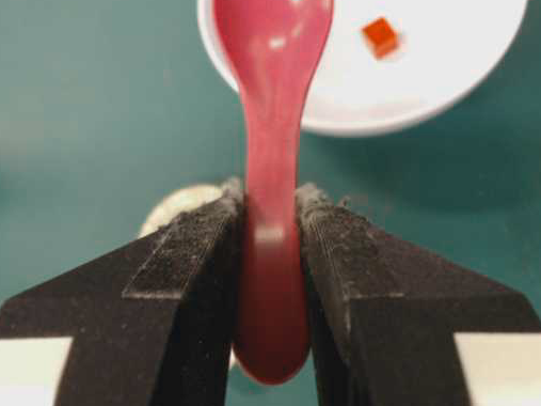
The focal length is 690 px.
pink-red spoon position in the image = [270, 44]
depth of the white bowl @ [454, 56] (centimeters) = 35.8
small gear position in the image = small gear not visible
